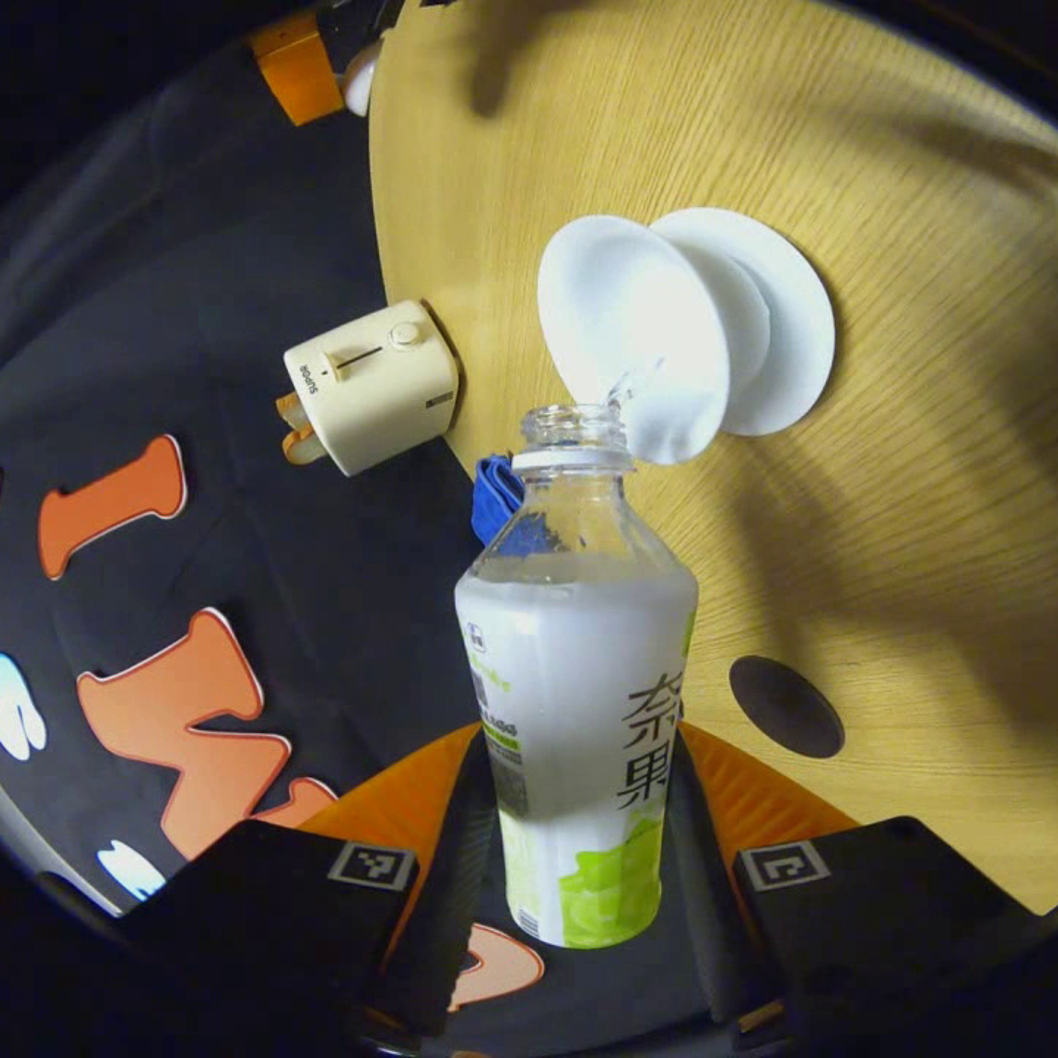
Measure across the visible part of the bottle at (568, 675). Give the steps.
True size ≈ 4.8 cm
Opposite edges: (473, 675), (682, 675)
Size in the image = 682 − 473 = 209 px
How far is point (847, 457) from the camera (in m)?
0.164
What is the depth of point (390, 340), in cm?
43.5
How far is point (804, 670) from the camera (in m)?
0.261
